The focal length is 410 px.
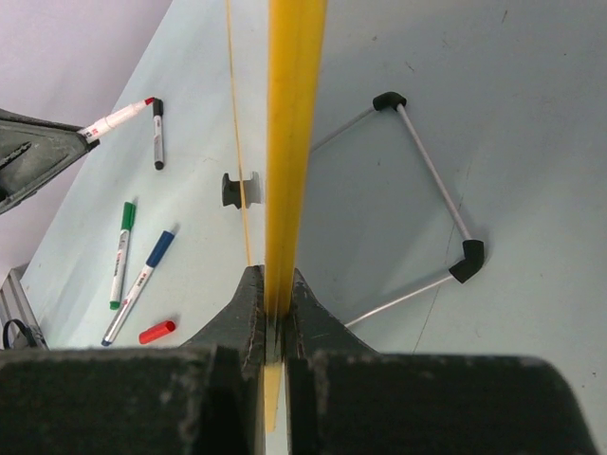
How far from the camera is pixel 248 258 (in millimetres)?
346

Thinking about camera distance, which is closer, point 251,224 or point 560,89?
point 560,89

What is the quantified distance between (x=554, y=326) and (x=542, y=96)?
0.132 m

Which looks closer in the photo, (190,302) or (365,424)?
(365,424)

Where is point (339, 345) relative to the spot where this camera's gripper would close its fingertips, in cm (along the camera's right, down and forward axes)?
(1.6, 0.5, -7.0)

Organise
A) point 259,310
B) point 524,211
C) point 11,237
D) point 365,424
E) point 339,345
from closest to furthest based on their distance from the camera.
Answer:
point 365,424 < point 339,345 < point 259,310 < point 524,211 < point 11,237

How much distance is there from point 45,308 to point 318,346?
0.633m

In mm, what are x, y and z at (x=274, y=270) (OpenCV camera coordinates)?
(-7, 10, 90)

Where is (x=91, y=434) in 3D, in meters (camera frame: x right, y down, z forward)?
(-0.016, 0.016, 0.030)

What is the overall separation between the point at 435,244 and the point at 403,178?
0.177 feet

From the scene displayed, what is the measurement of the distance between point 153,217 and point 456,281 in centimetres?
36.0

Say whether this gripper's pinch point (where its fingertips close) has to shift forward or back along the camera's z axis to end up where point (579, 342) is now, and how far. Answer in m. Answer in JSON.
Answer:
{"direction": "forward", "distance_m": 0.041}

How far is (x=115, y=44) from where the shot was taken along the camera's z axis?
2.388ft

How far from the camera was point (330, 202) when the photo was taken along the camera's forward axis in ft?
1.023

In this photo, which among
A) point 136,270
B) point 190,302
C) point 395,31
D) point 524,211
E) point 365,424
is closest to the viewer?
point 365,424

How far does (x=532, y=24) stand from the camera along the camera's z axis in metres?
0.264

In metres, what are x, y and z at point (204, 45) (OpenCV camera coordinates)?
(-0.139, -0.256, 0.564)

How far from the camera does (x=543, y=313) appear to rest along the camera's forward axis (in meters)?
0.203

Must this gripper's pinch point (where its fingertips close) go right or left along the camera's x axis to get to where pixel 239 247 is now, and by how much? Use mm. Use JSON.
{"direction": "left", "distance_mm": 47}

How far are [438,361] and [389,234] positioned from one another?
239 mm

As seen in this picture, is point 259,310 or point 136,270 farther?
point 136,270

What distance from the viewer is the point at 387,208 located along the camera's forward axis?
279 millimetres

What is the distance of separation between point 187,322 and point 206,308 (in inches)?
1.06

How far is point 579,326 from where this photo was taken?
0.632 ft

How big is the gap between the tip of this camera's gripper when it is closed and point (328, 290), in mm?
139

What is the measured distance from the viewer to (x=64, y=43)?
67.4 cm

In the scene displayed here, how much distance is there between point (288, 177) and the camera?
7.0 centimetres
